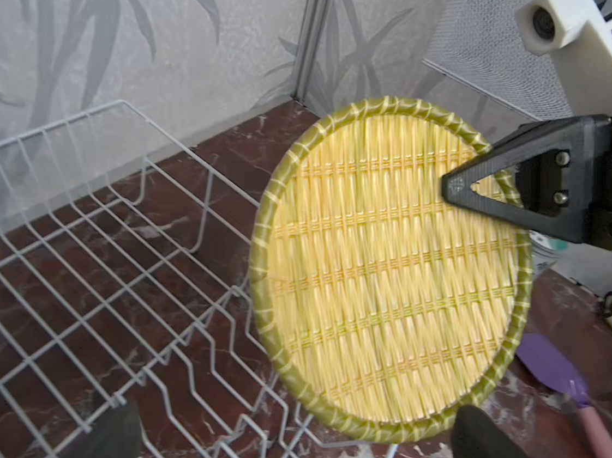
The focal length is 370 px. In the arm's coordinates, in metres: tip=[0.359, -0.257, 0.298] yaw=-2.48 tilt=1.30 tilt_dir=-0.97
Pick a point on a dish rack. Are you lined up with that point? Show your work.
Dish rack: at (36, 272)
Where the gripper would land if lowered straight down: below the image
Gap right in the image ≈ -0.234 m
Gap up in the image ≈ 0.227 m
Image right, in the arm's axes = (cos(yaw), sin(yaw)) = (cos(-2.48), sin(-2.48)) = (-0.789, -0.614)
Image up, in the arm's axes = (-sin(yaw), cos(yaw)) = (0.614, -0.789)
Move = gap right × image right + gap up × image up = -0.234 × (-0.789, -0.614) + 0.227 × (0.614, -0.789) = (0.324, -0.035) m
Target = tip + move = (0.359, -0.257) + (0.324, -0.035) = (0.683, -0.292) m
Length of the move = √(0.324² + (-0.035)²) = 0.326 m
Lined up (within 0.02 m)? 0.326 ≥ 0.02, so no
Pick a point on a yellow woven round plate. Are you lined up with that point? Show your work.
Yellow woven round plate: at (393, 281)
Where the gripper would land if lowered straight down: below the image
Gap right in the image ≈ 0.072 m
Gap up in the image ≈ 0.100 m
Image right, in the arm's axes = (cos(yaw), sin(yaw)) = (cos(-2.48), sin(-2.48)) = (-0.789, -0.614)
Image up, in the arm's axes = (-sin(yaw), cos(yaw)) = (0.614, -0.789)
Move = gap right × image right + gap up × image up = 0.072 × (-0.789, -0.614) + 0.100 × (0.614, -0.789) = (0.005, -0.123) m
Target = tip + move = (0.359, -0.257) + (0.005, -0.123) = (0.364, -0.380) m
Length of the move = √(0.005² + (-0.123)²) = 0.123 m
Lined up (within 0.02 m)? 0.123 ≥ 0.02, so no
